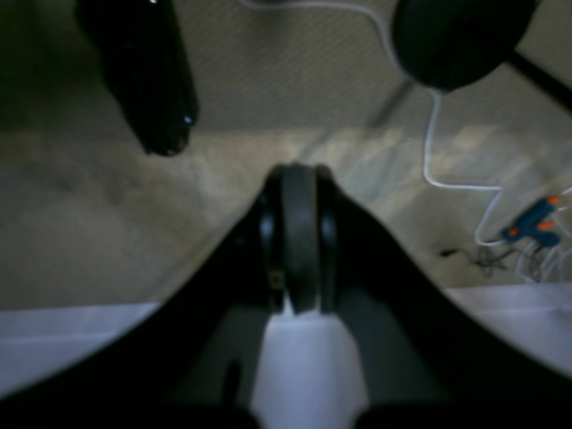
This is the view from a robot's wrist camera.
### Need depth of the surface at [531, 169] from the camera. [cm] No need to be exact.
approx. 66 centimeters

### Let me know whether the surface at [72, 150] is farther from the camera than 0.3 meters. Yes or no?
yes

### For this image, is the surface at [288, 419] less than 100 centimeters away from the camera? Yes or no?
yes

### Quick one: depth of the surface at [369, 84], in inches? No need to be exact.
approx. 21 inches

